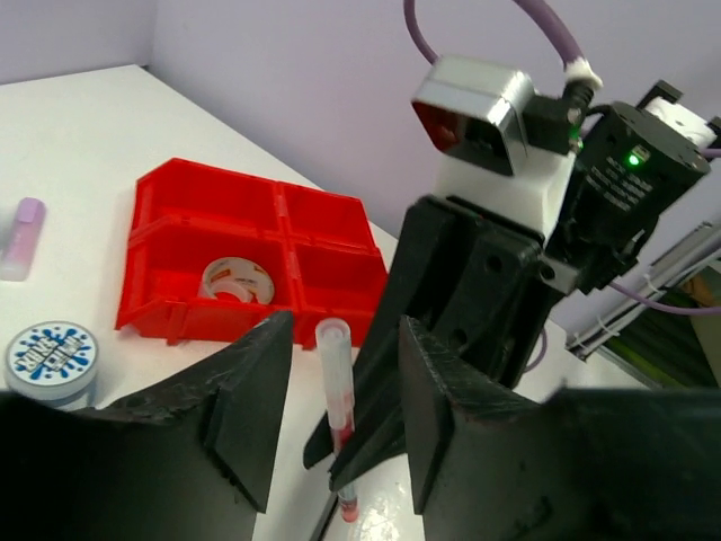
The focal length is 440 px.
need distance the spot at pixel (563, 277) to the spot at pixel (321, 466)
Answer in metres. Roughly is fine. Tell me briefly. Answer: Approximately 0.37 metres.
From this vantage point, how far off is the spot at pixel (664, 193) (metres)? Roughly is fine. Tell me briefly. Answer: I'd say 0.21 metres.
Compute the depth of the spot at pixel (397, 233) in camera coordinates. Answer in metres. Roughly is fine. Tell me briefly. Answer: The depth is 0.87 metres.
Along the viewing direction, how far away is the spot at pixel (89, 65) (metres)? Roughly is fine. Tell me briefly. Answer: 0.76 metres.
